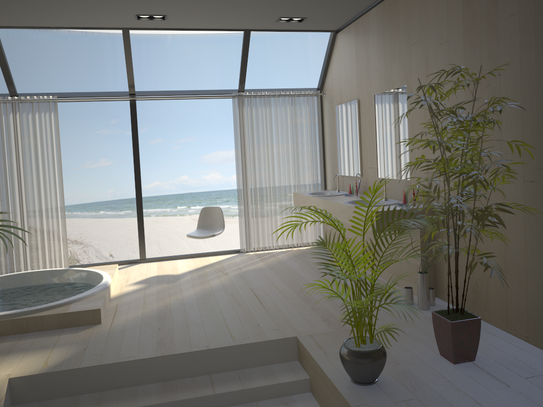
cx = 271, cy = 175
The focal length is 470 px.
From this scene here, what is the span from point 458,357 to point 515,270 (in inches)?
29.4

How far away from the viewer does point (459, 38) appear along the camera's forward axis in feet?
11.4

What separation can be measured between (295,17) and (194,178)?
1162 centimetres

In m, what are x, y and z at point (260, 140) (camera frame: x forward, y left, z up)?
(6.11, 0.14, 0.46)

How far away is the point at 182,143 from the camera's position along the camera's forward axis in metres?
16.1

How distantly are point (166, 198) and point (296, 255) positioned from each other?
10.9m

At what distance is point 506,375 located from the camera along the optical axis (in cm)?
259

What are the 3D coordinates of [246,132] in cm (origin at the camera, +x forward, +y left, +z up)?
(608, 32, 56)

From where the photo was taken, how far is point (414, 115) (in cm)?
415

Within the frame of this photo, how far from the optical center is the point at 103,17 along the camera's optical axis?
474 cm

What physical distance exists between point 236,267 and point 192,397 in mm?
2567

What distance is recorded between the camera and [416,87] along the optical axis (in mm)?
4089

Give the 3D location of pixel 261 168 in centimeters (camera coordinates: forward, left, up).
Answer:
(611, 13, 9)

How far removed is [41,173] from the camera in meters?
5.54

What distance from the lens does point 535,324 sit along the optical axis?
2.93 meters

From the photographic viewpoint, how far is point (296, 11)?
4.88 metres

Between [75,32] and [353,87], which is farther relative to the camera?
[75,32]

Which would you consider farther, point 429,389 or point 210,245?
point 210,245

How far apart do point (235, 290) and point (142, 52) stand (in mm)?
12960

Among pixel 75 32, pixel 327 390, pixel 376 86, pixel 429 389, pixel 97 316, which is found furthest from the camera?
pixel 75 32

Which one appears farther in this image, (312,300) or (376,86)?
(376,86)

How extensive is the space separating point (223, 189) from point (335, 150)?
10607 mm

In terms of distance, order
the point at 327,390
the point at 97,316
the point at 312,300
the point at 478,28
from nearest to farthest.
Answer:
the point at 327,390 < the point at 478,28 < the point at 97,316 < the point at 312,300
